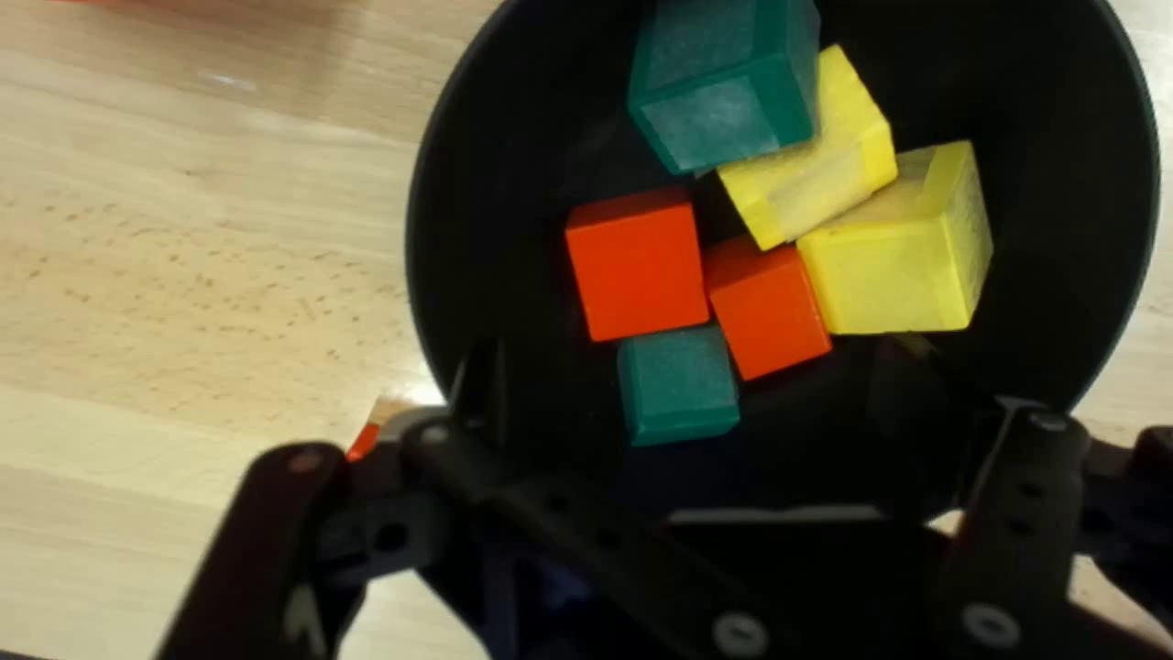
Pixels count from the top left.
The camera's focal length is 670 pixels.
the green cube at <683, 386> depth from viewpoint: 20.7 cm
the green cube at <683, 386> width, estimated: 3.6 cm
